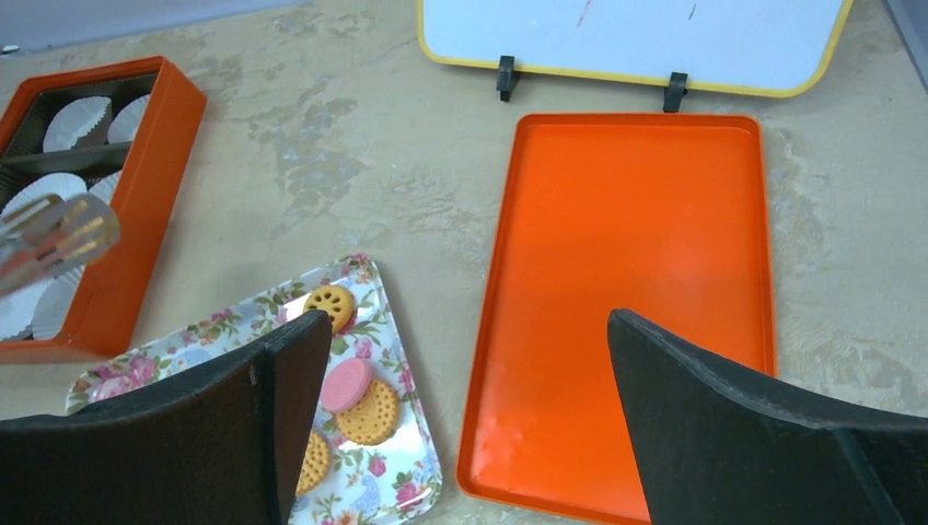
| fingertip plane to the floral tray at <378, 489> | 0.7 centimeters |
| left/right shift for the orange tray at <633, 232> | 12.9 centimeters right |
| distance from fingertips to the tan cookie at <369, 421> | 23.1 centimeters |
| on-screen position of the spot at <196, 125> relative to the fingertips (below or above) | above |
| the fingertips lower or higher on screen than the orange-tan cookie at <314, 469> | higher |
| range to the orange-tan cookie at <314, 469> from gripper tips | 25.0 centimeters |
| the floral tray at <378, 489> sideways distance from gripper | 6.6 centimeters left |
